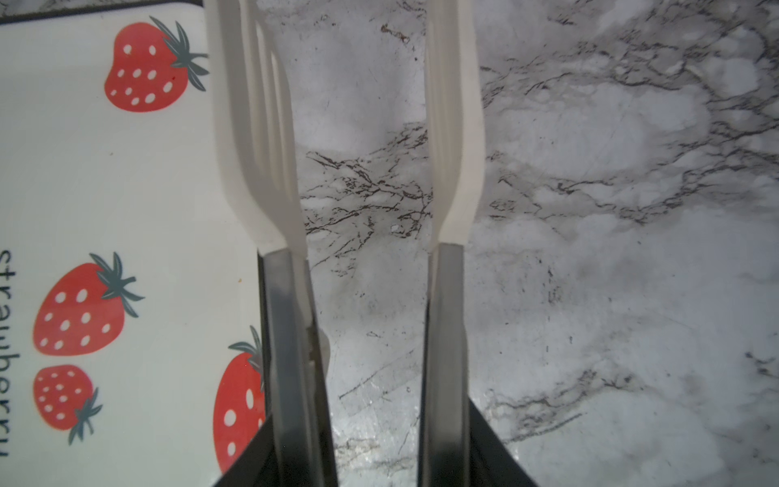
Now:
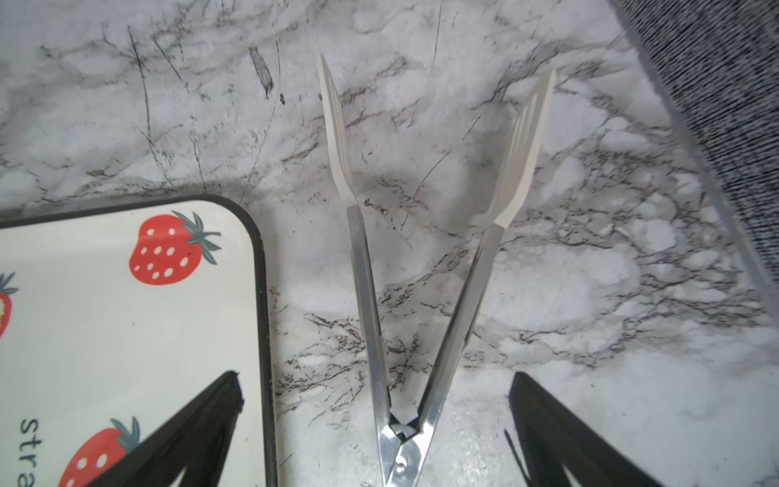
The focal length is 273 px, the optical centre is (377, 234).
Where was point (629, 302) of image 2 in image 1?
[693, 153]
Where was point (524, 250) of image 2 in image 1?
[572, 89]
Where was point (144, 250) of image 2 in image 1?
[121, 72]
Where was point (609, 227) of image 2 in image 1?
[678, 65]
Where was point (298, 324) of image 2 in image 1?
[300, 164]
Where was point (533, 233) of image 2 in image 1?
[583, 70]
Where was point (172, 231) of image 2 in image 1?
[153, 50]
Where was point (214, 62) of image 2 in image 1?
out of view
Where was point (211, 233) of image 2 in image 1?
[198, 55]
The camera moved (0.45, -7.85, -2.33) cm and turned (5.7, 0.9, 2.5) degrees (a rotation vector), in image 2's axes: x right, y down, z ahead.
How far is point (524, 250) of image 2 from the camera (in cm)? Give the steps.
In image 1: (572, 89)
Lens distortion: small, but non-square pixels can throw off triangulation
Depth ≈ 19.2 cm
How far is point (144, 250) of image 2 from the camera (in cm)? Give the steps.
In image 1: (121, 72)
Lens distortion: small, but non-square pixels can throw off triangulation
Depth ≈ 19.3 cm
